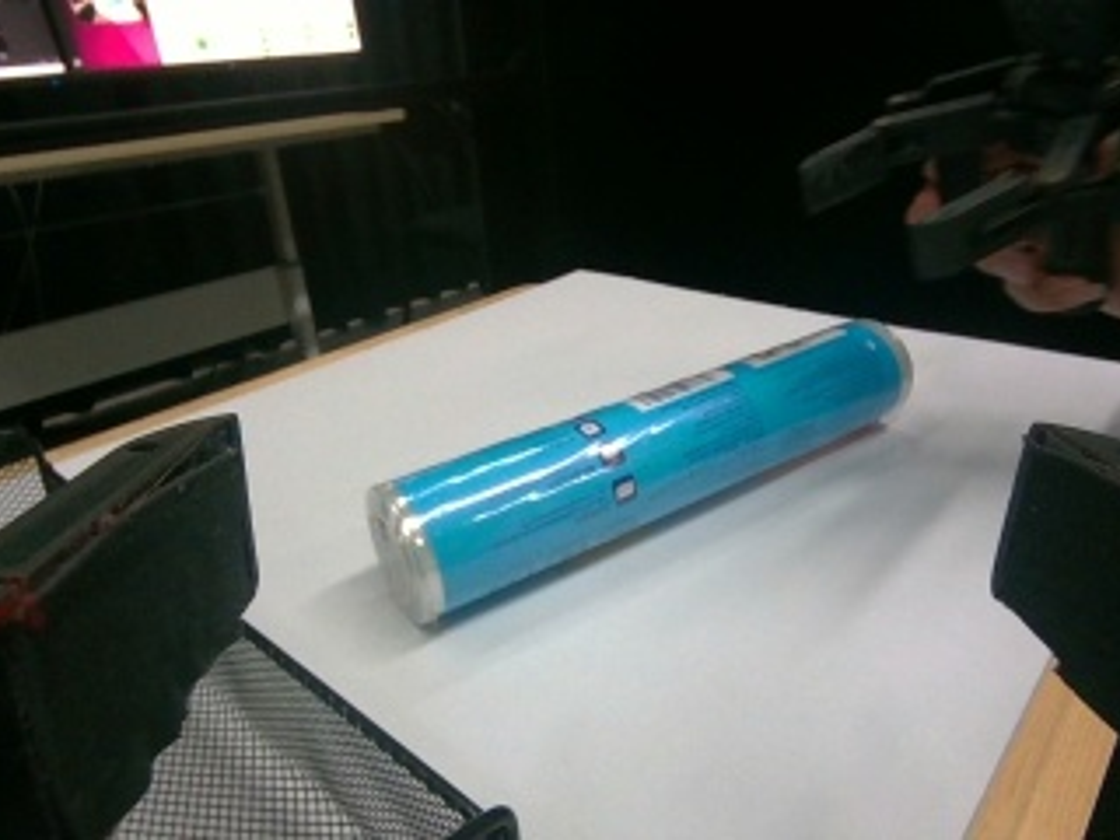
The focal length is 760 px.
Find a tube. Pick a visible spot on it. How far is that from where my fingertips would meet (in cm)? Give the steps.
Where the fingertips would meet: pixel (618, 471), depth ≈ 11.4 cm
Tube: pixel (652, 460), depth ≈ 34.2 cm
Ahead = object depth - fingertip depth = 34.2 - 11.4 = 22.8 cm
Right of the fingertips ≈ 3.5 cm
Down from the fingertips ≈ 1.0 cm
Total distance = sqrt(ahead^2 + right^2 + down^2) = sqrt(22.8^2 + 3.5^2 + 1.0^2) = 23.1 cm
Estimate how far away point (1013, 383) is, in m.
0.493
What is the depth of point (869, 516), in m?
0.370
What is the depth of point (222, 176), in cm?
204.4
